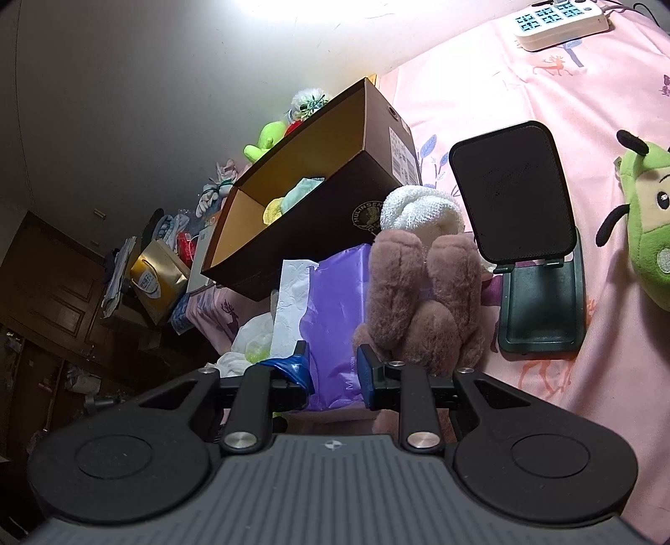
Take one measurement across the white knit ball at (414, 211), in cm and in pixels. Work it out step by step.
True size ≈ 6.8 cm
Edges: (385, 200), (462, 230)
Size in the image = sqrt((462 - 385)^2 + (230 - 200)^2) = 83 px
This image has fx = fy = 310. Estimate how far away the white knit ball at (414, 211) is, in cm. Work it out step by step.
Distance from the camera = focal length * true size / size in the image = 310 * 6.8 / 83 = 25.4 cm
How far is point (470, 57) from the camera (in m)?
0.418
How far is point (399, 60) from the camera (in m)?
0.577
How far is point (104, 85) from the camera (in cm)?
69.2
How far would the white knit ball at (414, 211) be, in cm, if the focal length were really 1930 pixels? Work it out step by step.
Distance from the camera = focal length * true size / size in the image = 1930 * 6.8 / 83 = 158.1 cm
